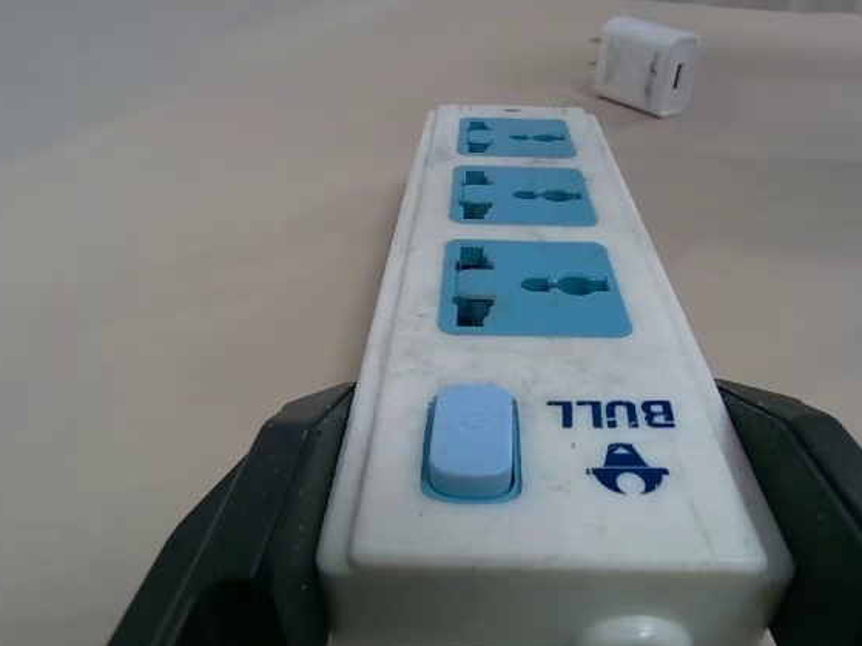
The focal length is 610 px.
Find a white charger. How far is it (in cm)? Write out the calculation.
Position in the image: (646, 67)
Edge pixels: (598, 54), (693, 79)
Size in pixels = sqrt((693 - 598)^2 + (79 - 54)^2) = 98 px
Actual size ≈ 4.6 cm
Distance = focal length * actual size / size in pixels = 610 * 4.6 / 98 = 28.6 cm
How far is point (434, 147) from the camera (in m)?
0.17
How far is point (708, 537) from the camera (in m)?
0.07
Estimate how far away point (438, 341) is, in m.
0.10
